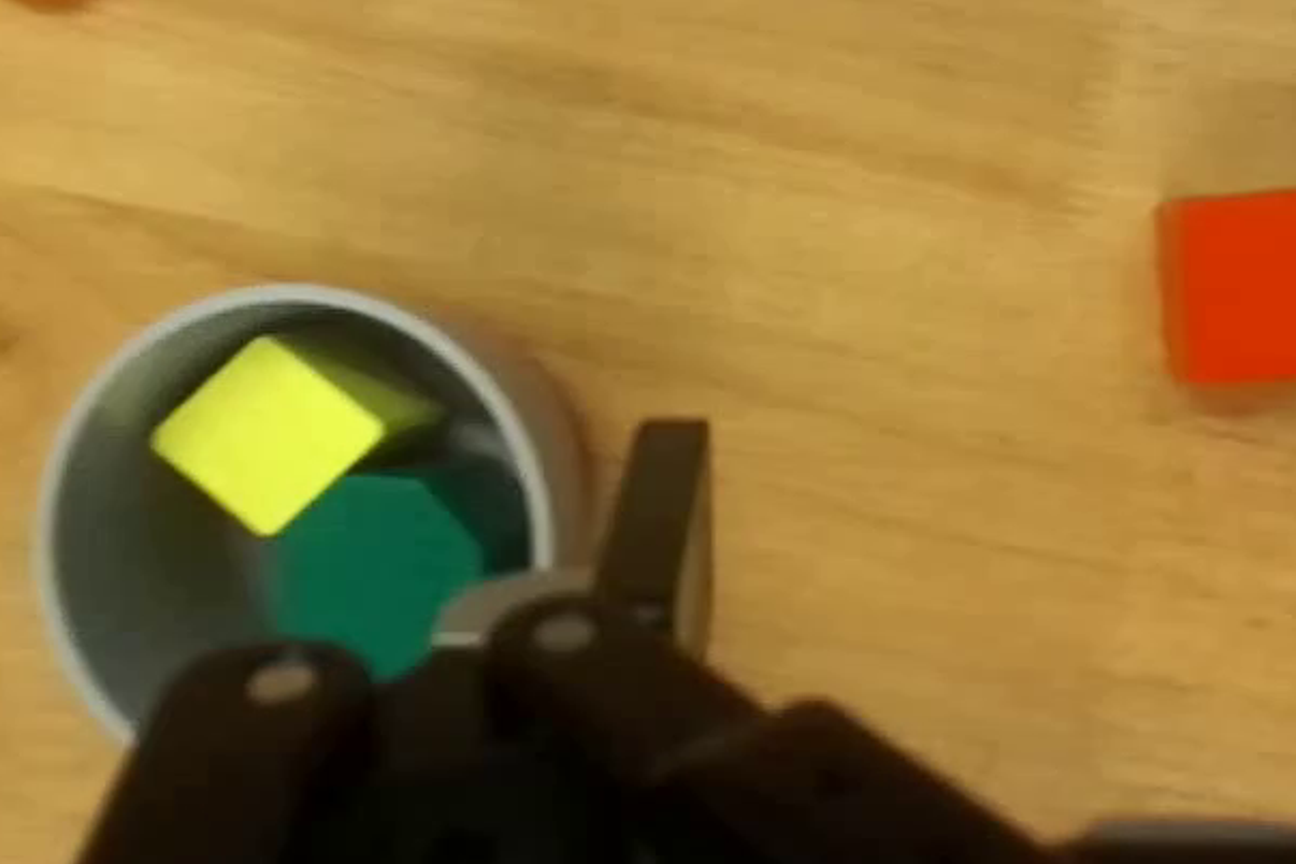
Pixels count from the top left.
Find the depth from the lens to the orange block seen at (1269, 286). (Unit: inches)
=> 10.9 inches
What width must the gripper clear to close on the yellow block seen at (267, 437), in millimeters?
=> 34 millimeters
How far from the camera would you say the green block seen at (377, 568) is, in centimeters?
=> 27.2 centimeters
